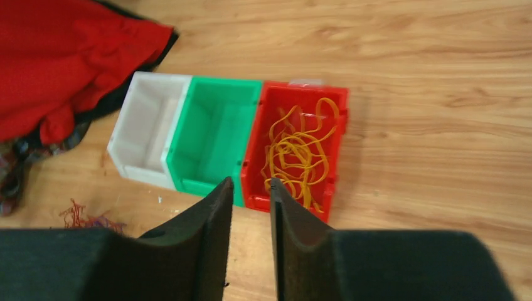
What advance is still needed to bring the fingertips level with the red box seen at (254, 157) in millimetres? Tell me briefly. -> 148 mm more.
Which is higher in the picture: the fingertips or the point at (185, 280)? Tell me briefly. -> In the picture, the fingertips appear higher than the point at (185, 280).
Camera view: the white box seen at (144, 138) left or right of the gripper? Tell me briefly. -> Confirmed: left.
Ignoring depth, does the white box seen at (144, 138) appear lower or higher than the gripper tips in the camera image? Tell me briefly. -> In the camera image, the white box seen at (144, 138) appears higher than the gripper tips.
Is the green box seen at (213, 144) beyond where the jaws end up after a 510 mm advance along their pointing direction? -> No.
